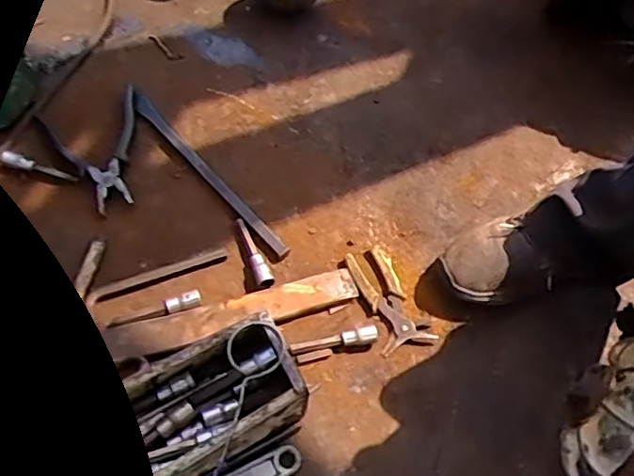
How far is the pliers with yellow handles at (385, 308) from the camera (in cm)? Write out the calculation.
Edges: (373, 247), (413, 342)
True size parallel to the image plane ≈ 12.2 cm
Size in pixels = sqrt((413 - 373)^2 + (342 - 247)^2) = 103 px
Focal length ≈ 610 px
Depth = focal length * true size / size in pixels = 610 * 12.2 / 103 = 72.3 cm
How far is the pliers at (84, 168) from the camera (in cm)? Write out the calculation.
Edges: (129, 86), (129, 204)
True size parallel to the image plane ≈ 15.7 cm
Size in pixels = 204 - 86 = 118 px
Depth = focal length * true size / size in pixels = 610 * 15.7 / 118 = 81.2 cm
